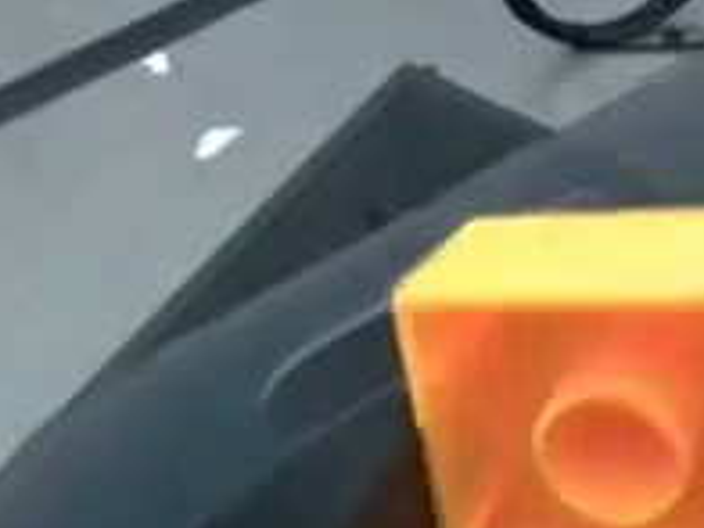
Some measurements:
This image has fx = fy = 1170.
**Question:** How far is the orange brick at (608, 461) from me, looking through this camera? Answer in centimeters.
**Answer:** 9.1 centimeters

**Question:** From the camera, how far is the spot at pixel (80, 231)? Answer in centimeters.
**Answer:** 143.7 centimeters

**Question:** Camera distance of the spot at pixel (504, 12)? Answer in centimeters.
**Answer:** 149.9 centimeters

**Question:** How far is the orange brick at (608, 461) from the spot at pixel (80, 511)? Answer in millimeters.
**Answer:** 75 millimeters

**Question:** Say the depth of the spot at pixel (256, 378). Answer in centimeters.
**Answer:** 15.6 centimeters

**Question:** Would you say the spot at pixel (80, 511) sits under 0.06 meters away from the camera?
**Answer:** no

